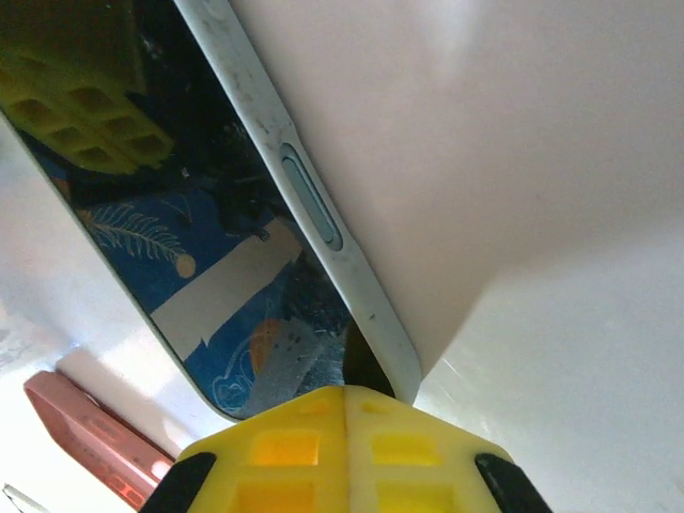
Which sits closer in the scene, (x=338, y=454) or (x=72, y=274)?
(x=338, y=454)

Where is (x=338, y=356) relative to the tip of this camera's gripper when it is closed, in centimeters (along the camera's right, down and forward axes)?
(-0.2, -1.1, 0.1)

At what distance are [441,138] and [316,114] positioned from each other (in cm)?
2.3

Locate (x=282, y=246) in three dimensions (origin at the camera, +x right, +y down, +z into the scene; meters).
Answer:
(-0.012, -0.002, 0.090)

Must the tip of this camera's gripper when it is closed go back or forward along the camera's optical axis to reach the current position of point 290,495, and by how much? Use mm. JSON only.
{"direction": "back", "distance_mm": 34}

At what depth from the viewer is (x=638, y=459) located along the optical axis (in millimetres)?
75

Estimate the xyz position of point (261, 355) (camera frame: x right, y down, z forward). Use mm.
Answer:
(-19, 24, 104)

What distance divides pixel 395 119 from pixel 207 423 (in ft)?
0.448

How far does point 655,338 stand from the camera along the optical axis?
0.210 ft

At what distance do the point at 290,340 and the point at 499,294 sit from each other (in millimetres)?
49

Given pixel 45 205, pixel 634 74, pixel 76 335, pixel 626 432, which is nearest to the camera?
pixel 634 74

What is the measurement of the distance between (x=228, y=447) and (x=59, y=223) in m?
0.114

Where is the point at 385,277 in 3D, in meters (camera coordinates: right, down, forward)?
(0.009, 0.004, 0.084)

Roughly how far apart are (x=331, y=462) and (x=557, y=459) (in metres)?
0.052

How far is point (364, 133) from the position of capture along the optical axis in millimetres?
71

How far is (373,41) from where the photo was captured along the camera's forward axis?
0.064 metres

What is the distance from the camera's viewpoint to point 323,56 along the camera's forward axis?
0.069m

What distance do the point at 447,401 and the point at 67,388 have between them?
0.650 feet

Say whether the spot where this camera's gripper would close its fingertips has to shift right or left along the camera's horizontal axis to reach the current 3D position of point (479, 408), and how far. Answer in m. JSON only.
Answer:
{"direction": "right", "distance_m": 0.028}

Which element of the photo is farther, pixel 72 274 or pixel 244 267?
pixel 72 274

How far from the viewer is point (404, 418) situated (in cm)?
7.5

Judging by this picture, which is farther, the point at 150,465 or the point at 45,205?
the point at 150,465

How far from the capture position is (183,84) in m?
0.082

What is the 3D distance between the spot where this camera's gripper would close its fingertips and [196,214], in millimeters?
55

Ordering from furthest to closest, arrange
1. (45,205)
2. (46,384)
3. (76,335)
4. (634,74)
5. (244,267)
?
(46,384) → (76,335) → (45,205) → (244,267) → (634,74)

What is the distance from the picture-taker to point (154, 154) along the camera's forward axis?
0.300 feet

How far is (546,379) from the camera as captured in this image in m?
0.077
